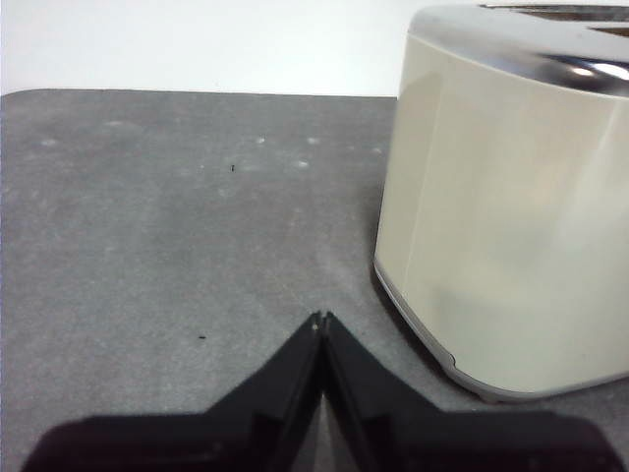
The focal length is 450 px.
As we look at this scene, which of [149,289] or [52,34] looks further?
[52,34]

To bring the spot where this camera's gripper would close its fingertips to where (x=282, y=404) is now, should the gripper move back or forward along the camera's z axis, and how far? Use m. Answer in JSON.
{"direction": "back", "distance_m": 0.051}

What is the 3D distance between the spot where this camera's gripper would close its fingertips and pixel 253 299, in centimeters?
17.1

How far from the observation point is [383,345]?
0.884 ft

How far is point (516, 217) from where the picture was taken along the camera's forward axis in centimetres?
17.7

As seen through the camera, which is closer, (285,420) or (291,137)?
(285,420)

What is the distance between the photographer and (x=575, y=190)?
6.30 inches

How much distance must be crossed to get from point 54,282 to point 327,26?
21.00 inches

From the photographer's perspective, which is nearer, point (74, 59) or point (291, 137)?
point (291, 137)

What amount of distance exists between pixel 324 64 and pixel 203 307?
51.7 cm

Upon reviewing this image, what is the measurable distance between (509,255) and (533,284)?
0.052 ft

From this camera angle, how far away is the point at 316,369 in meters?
0.11

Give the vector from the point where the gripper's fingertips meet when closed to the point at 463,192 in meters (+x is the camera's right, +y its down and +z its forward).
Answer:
(0.062, -0.046, 0.063)

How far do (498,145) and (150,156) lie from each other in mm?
394

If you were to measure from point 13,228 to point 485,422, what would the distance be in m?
0.40

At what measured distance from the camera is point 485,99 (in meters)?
0.17

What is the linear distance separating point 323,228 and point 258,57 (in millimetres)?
412

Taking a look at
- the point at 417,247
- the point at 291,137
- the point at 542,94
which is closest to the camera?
the point at 542,94

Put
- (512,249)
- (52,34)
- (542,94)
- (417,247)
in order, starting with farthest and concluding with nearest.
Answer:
(52,34) > (417,247) > (512,249) > (542,94)

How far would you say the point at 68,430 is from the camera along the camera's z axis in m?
0.06

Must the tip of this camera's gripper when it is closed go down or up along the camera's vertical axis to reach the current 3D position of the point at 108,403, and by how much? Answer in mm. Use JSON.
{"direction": "down", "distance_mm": 58}

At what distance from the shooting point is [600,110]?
14.3 cm

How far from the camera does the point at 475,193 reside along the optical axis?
18.9 centimetres

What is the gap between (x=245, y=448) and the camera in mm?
52

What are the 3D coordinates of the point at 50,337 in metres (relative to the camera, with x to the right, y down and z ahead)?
(-0.158, 0.059, 0.262)

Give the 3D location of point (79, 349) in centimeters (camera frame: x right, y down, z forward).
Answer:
(-13.8, 6.4, 25.5)

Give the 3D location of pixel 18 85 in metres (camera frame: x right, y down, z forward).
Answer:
(-0.443, -0.221, 0.652)
